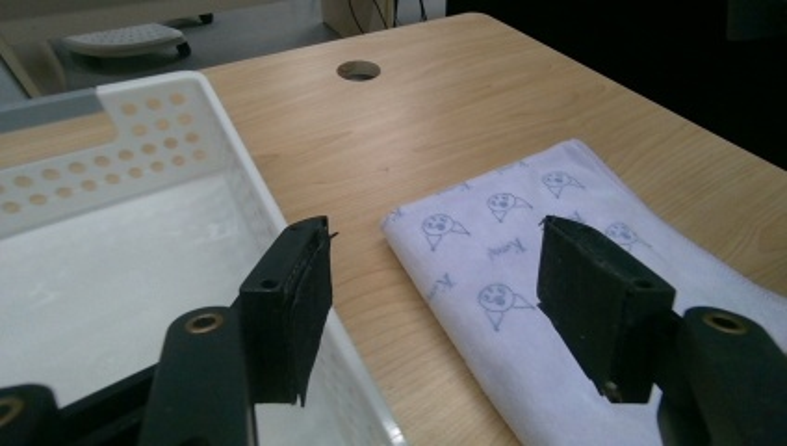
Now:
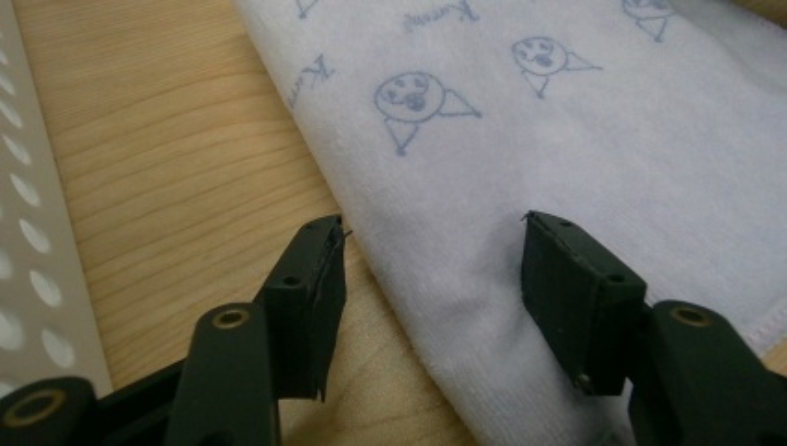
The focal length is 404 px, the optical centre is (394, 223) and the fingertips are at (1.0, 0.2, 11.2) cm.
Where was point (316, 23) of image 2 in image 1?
[441, 254]
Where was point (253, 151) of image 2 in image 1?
[403, 321]
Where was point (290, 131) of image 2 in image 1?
[421, 308]
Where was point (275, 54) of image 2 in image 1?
[418, 269]
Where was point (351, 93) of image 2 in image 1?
[466, 296]
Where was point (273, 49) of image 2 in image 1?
[416, 266]
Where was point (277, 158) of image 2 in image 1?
[417, 326]
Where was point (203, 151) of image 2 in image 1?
[374, 322]
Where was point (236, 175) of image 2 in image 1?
[396, 337]
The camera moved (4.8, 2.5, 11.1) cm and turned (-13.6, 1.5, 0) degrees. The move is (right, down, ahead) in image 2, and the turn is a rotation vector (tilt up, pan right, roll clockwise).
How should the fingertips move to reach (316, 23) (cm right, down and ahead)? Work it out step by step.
Match in image 1: (441, 254)
Lens distortion: small
Without the rotation = (441, 254) rotated by (13.6, -1.5, 0) degrees = (431, 158)
Disparity in y = 158 - 23 = 135 px
Pixels from centre = 158 - 223 = -65 px
Depth = (focal length · move down - pixels from centre · move ahead) / disparity = (404 · 2.5 - (-65) · 11.1) / 135 = (1010 - (-721.5)) / 135 = 1731.5 / 135 = 12.8 cm
Right of the camera = (x - centre x) · depth / focal length = (316 - 394) · 12.8 / 404 = -2.5 cm
Down from the camera = (y - centre y) · depth / focal length = (23 - 223) · 12.8 / 404 = -6.3 cm
From the fingertips = (right, down, depth) - fingertips = (-2.5, -6.3, 12.8) - (1.0, 0.2, 11.2) = (-3.5, -6.5, 1.6) cm
Would the fingertips close on that exact spot? no
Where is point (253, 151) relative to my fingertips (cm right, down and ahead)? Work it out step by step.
Match in image 1: (403, 321)
Lens distortion: small
Without the rotation = (403, 321) rotated by (13.6, -1.5, 0) degrees = (392, 223)
Disparity in x = 392 - 253 = 139 px
Pixels from centre = 392 - 394 = -2 px
Depth = (focal length · move right - pixels from centre · move ahead) / disparity = (404 · 4.8 - (-2) · 11.1) / 139 = (1939.2 - (-22.2)) / 139 = 1961.4 / 139 = 14.1 cm
Right of the camera = (x - centre x) · depth / focal length = (253 - 394) · 14.1 / 404 = -4.9 cm
Down from the camera = (y - centre y) · depth / focal length = (151 - 223) · 14.1 / 404 = -2.5 cm
From the fingertips = (right, down, depth) - fingertips = (-4.9, -2.5, 14.1) - (1.0, 0.2, 11.2) = (-5.9, -2.7, 2.9) cm
Would the fingertips close on that exact spot? no
